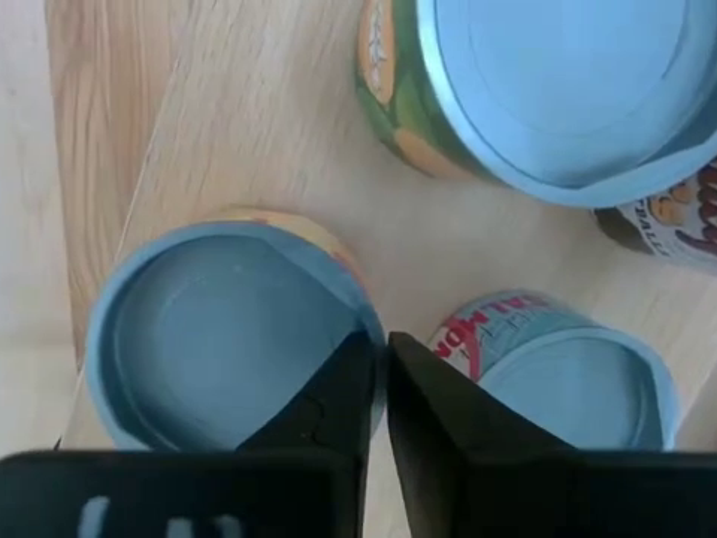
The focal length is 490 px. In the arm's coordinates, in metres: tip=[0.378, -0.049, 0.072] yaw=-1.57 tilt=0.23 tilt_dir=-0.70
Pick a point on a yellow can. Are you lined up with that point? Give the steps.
Yellow can: pixel (215, 336)
Going straight down, the gripper lands at: (329, 281)
Error right in the image ≈ -0.036 m
Error up in the image ≈ 0.003 m
Image right, in the arm's axes = (cos(yaw), sin(yaw)) = (cos(-1.57), sin(-1.57)) = (0.001, -1.000)
Image up, in the arm's axes = (-sin(yaw), cos(yaw)) = (1.000, 0.001)
Move = error right × image right + error up × image up = -0.036 × (0.001, -1.000) + 0.003 × (1.000, 0.001) = (0.003, 0.036) m
Target = tip + move = (0.378, -0.049) + (0.003, 0.036) = (0.381, -0.013) m
Distance to move = √(0.003² + 0.036²) = 0.036 m
Lined up (within 0.02 m)? 0.036 ≥ 0.02, so no
